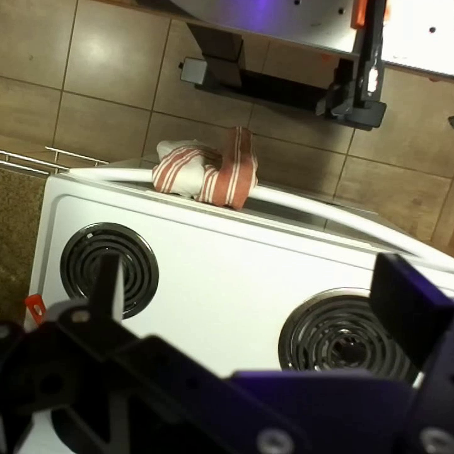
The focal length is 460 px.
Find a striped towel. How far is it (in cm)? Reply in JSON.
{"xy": [203, 174], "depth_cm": 85.0}
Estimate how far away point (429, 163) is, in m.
1.542
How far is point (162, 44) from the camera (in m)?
1.607
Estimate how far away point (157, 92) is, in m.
1.644
